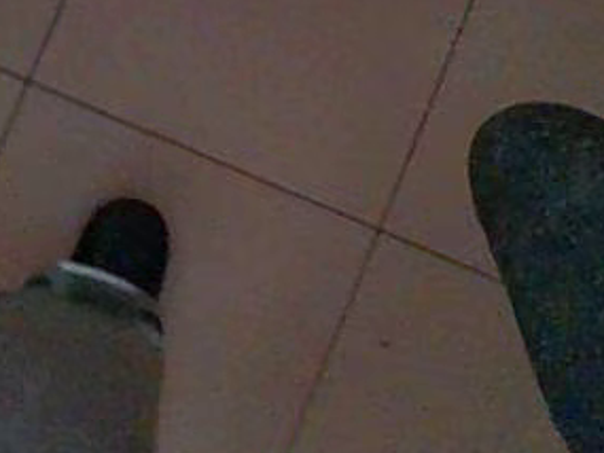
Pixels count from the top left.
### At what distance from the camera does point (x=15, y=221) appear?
Approximately 0.627 m.

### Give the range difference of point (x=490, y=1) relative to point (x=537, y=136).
Approximately 0.597 m.

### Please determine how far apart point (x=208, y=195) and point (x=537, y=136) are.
Approximately 0.569 m.

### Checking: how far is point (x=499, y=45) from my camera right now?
Approximately 0.693 m.

